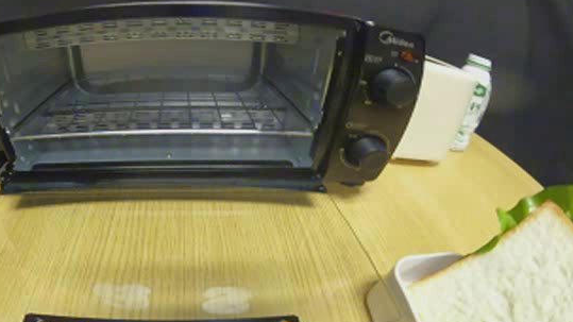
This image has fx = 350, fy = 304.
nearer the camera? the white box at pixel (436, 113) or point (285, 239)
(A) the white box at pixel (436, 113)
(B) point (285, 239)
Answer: B
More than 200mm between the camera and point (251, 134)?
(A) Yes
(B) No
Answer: A
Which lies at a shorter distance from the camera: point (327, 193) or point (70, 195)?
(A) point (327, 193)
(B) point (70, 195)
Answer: B
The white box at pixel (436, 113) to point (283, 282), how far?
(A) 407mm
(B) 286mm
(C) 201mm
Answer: B
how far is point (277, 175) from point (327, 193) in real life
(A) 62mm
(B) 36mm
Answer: A
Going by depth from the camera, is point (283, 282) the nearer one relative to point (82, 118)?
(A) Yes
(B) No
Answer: A
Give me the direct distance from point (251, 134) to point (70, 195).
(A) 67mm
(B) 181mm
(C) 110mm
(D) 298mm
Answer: B
